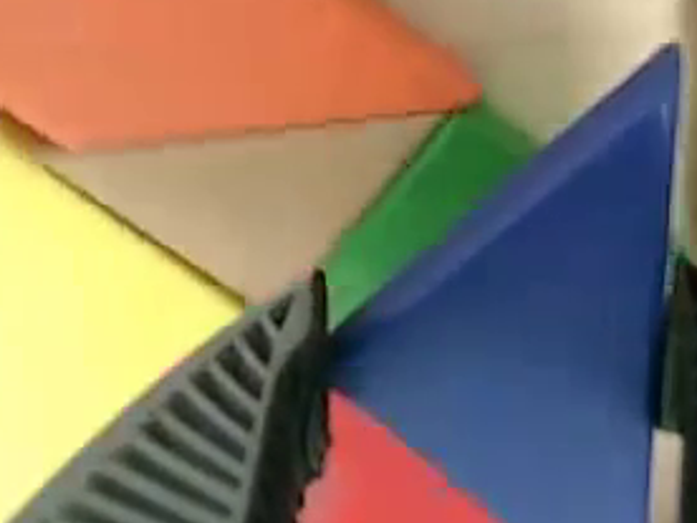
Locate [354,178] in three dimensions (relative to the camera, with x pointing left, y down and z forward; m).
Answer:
(-0.001, -0.010, 0.132)

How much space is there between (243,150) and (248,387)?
3.2 cm

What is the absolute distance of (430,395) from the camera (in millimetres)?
125

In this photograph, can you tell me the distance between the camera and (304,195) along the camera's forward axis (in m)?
0.13

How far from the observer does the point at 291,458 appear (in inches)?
4.26

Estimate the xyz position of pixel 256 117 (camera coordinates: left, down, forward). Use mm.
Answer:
(10, -16, 128)

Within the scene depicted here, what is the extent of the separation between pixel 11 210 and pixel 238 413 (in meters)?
0.04

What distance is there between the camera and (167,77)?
0.412 ft

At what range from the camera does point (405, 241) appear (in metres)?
0.14

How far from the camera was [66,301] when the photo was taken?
0.14 m

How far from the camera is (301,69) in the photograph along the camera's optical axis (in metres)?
0.12

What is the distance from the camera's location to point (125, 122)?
0.423 feet

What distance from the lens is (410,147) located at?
0.426ft

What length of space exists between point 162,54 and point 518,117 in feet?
0.13

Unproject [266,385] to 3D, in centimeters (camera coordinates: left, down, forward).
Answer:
(0.7, 1.1, 10.9)
